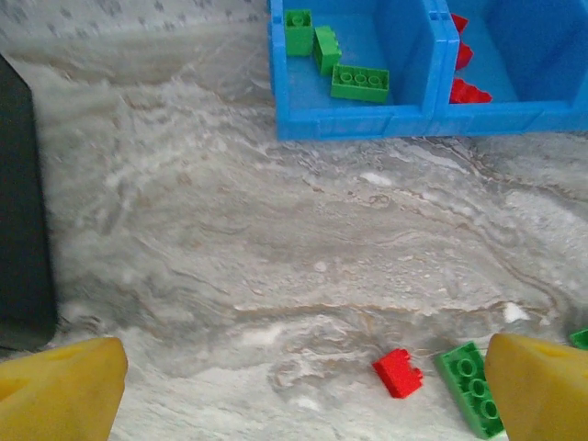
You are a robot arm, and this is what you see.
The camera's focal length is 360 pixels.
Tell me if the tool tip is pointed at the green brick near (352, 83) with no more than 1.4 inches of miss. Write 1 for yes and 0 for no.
0

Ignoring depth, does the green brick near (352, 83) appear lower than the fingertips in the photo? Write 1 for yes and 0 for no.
0

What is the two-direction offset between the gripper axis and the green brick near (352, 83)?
right by 5.6 centimeters, up by 3.7 centimeters

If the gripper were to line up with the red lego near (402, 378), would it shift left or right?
right

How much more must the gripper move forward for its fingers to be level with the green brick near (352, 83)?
about 37.3 centimeters

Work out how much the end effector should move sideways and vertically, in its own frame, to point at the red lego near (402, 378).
right by 7.6 centimeters, down by 15.1 centimeters

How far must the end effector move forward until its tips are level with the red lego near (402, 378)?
about 12.4 centimeters

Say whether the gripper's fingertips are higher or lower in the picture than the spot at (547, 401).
higher

